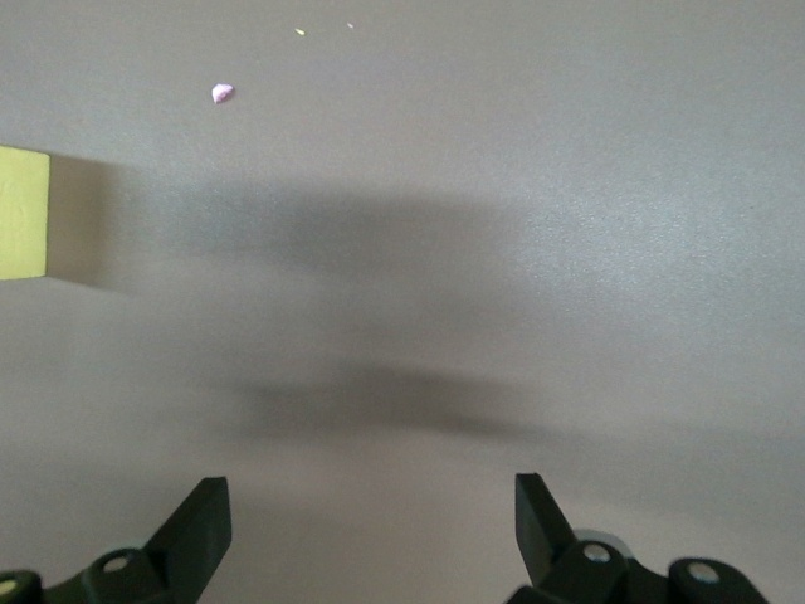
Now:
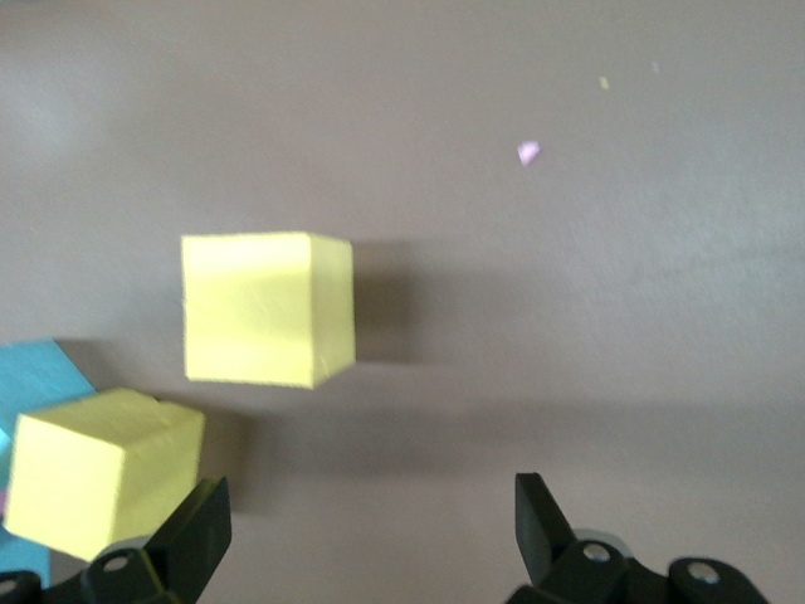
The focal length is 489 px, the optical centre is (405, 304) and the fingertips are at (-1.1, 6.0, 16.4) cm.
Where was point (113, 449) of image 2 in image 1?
out of view
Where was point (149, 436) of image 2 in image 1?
out of view
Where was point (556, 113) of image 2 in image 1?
[252, 56]
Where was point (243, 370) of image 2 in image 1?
out of view
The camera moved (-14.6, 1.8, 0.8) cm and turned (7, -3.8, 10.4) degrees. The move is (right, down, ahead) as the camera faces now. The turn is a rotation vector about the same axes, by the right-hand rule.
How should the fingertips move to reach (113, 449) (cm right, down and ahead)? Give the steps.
Same point in image 1: out of view, so can't triangulate
Depth by eye ≈ 22.6 cm
Right of the camera ≈ -13.7 cm
Down from the camera ≈ 6.8 cm
Offset = (right, down, depth) − fingertips = (-13.7, 6.8, 22.6) − (-1.1, 6.0, 16.4) = (-12.6, 0.8, 6.2) cm
Would the fingertips close on that exact spot? no
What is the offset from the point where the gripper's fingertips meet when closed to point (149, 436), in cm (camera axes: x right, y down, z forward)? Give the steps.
Same point in image 1: out of view, so can't triangulate
Depth by eye ≈ 24.5 cm
Right of the camera ≈ -13.0 cm
Down from the camera ≈ 6.7 cm
Offset = (right, down, depth) − fingertips = (-13.0, 6.7, 24.5) − (-1.1, 6.0, 16.4) = (-11.9, 0.7, 8.1) cm
Would the fingertips close on that exact spot? no
